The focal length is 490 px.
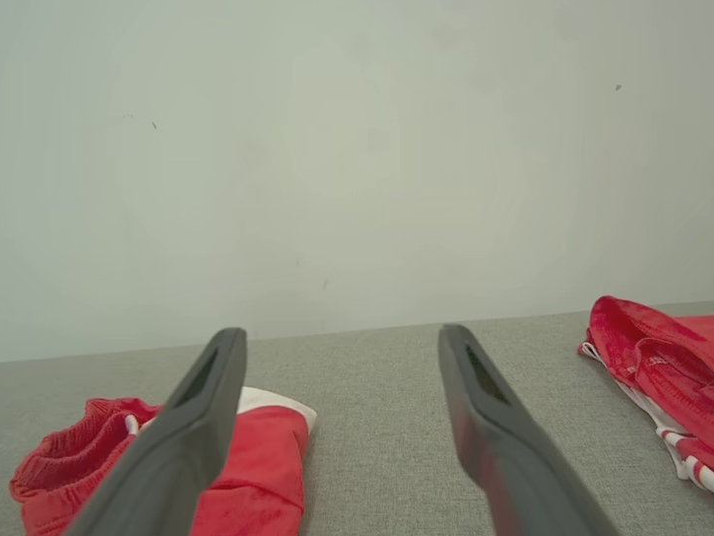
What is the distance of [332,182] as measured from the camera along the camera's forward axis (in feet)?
2.12

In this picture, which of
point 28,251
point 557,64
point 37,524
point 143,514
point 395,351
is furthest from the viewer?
point 28,251

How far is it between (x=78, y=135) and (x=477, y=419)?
29.43 inches

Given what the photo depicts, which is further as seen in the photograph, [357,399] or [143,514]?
[357,399]

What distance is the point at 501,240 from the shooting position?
0.64m

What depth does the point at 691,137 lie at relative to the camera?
0.57 meters

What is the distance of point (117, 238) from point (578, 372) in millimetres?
639

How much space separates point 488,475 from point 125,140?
0.71m

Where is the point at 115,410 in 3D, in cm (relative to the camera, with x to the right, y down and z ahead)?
(-15.9, 9.3, 30.6)

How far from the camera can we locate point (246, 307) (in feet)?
2.33

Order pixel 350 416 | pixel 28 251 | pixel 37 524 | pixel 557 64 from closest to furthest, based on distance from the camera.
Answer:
1. pixel 37 524
2. pixel 350 416
3. pixel 557 64
4. pixel 28 251

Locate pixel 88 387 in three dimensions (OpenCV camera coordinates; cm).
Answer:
(-26.3, 11.6, 45.6)

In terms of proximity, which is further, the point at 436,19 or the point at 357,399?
the point at 436,19

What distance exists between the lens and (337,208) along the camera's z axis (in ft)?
2.15

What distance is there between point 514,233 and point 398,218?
15.2cm

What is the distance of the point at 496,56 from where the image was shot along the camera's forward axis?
584mm

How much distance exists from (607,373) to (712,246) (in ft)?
1.23

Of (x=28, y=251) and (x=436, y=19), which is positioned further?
(x=28, y=251)

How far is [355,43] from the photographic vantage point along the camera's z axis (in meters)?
0.60

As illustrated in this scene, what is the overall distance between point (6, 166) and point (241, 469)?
26.93 inches

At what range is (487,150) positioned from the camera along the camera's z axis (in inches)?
24.04

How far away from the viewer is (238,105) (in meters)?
0.64

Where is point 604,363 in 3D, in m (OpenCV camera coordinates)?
(0.184, 0.070, 0.349)
